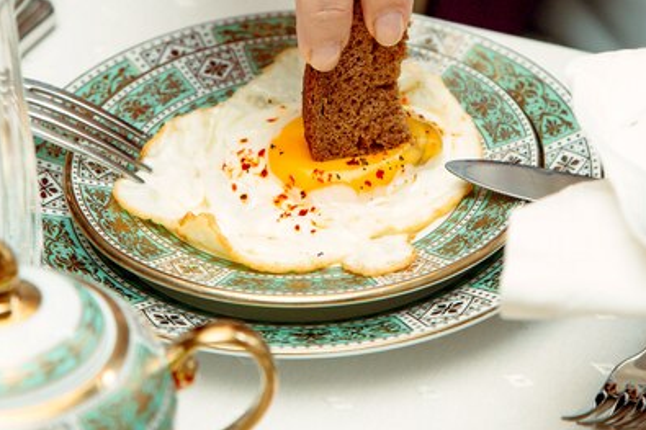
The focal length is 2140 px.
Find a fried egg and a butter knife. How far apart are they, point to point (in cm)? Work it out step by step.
Fried egg: pixel (293, 193), depth ≈ 78.9 cm
Butter knife: pixel (514, 177), depth ≈ 77.2 cm
Offset across the image ≈ 8.0 cm
Depth offset = 78.9 − 77.2 = 1.7 cm
Total distance = √(offset across the image² + depth offset²) = √(8.0² + 1.7²) = 8.2 cm
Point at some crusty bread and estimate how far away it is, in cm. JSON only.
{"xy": [355, 97], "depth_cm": 80.8}
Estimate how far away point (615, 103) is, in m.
0.69
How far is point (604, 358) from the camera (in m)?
0.73
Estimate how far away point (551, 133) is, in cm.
82.6
